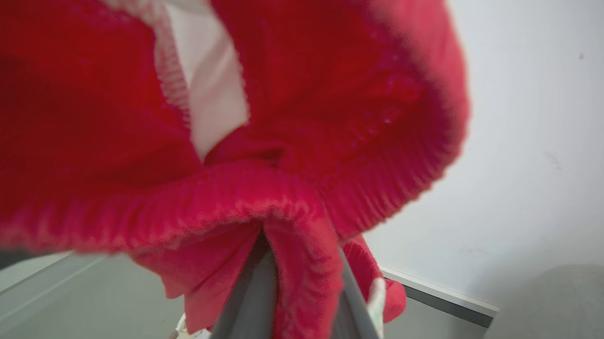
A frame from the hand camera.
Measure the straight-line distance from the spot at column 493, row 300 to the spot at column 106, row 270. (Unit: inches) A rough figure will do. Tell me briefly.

That's roughly 44 in.

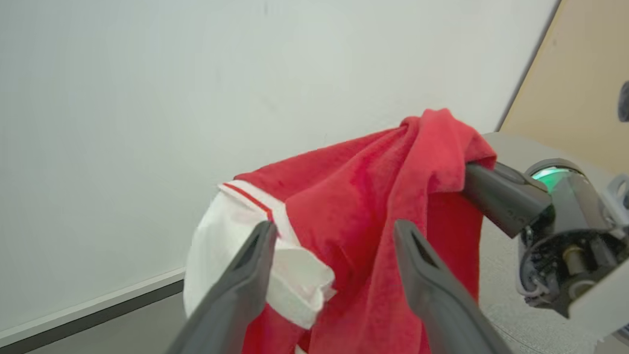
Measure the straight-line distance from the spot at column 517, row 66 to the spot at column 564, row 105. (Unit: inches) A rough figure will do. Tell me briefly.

That's roughly 12 in.

